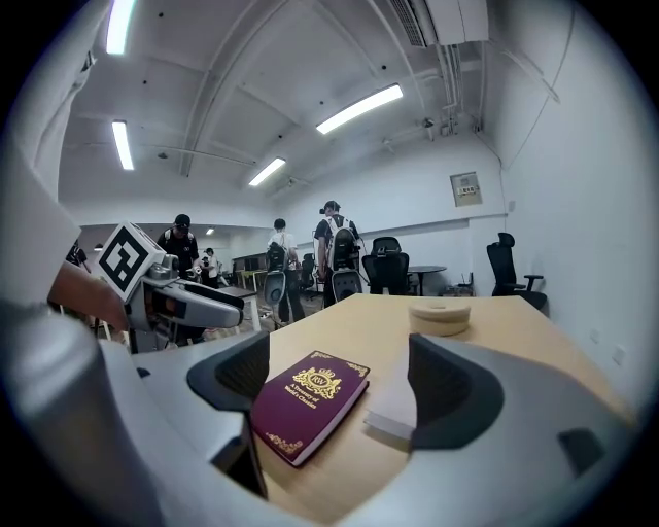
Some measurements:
Q: Measured from the camera, is the maroon book at (308,402) farther than the spot at pixel (424,230)?
A: no
Q: I want to know how far the spot at pixel (310,203) is from the camera.
A: Maybe 4.00 m.
Q: Tell me whether the spot at pixel (465,250) is closer to the camera than the spot at pixel (389,311).
A: no
